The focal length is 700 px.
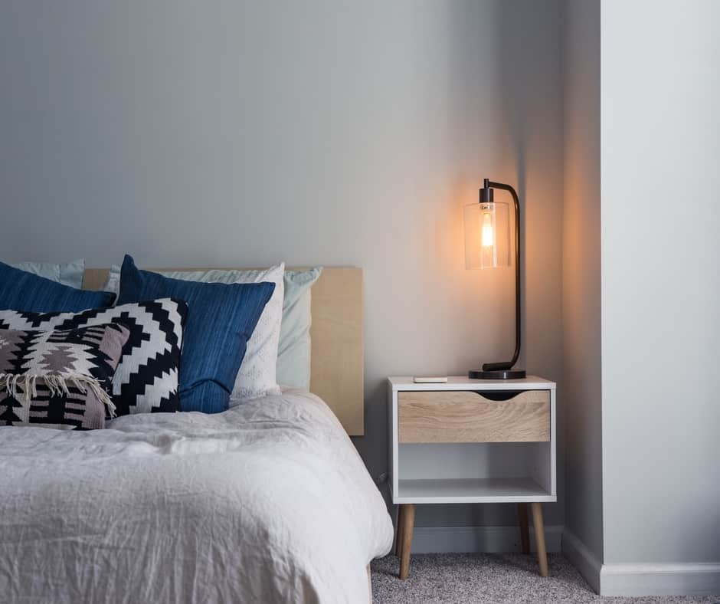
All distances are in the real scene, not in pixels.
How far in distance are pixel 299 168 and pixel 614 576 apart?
1.70 metres

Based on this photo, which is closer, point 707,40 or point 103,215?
point 707,40

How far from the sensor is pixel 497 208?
7.86ft

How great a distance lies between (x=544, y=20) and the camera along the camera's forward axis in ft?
8.39

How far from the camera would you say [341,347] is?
248 centimetres

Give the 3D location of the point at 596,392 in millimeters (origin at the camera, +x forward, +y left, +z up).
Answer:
(2146, -727, -277)

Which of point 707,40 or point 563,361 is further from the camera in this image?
point 563,361

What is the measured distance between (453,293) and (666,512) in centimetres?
99

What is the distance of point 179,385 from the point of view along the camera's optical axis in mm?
1879

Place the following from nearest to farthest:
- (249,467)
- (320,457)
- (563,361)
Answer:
(249,467) → (320,457) → (563,361)

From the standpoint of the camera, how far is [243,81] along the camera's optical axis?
2545 mm

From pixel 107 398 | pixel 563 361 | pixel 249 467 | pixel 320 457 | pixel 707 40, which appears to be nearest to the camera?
pixel 249 467

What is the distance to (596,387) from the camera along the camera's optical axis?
2.15 meters

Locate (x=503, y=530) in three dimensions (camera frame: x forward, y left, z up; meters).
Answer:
(2.51, -0.52, -0.82)

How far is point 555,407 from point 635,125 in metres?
0.92

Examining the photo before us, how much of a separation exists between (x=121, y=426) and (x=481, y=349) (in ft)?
4.67

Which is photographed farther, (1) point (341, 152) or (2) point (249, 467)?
(1) point (341, 152)

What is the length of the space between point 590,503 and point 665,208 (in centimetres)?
94

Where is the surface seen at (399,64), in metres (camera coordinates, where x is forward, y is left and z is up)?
(2.55, -0.14, 0.87)

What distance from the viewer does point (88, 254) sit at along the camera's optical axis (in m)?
2.54

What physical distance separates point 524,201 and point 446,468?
101 centimetres

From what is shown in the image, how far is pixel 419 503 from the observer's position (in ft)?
7.80

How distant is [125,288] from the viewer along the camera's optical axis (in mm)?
2150
